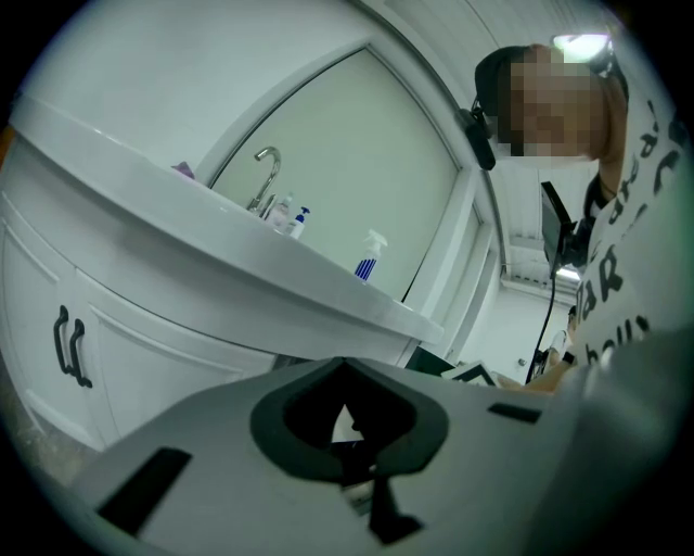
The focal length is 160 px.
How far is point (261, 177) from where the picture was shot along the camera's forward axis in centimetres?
65.0

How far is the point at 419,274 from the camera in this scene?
4.617ft

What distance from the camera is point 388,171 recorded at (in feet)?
3.26

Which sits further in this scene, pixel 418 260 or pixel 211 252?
pixel 418 260

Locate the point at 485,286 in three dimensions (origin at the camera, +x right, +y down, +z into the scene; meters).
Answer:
(2.419, 0.154, 2.302)

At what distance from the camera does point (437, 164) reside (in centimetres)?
125.1

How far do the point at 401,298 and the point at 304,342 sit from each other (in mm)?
1304

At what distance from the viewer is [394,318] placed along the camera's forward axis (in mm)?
249

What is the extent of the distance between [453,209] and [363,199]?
106.7 cm

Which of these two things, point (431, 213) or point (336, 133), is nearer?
point (336, 133)

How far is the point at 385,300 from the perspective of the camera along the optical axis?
227mm

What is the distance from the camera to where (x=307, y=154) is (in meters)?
0.72

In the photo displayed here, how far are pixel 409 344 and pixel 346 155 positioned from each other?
3.255 ft

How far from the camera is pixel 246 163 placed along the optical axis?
59.8cm

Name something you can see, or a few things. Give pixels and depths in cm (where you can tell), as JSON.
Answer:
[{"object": "curved faucet", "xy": [266, 179]}, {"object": "spray bottle", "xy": [369, 257], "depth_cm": 60.2}]

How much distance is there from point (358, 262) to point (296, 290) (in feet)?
2.98

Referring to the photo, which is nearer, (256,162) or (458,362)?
(256,162)

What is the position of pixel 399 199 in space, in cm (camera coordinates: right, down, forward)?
(40.4, -57.0, 109.8)
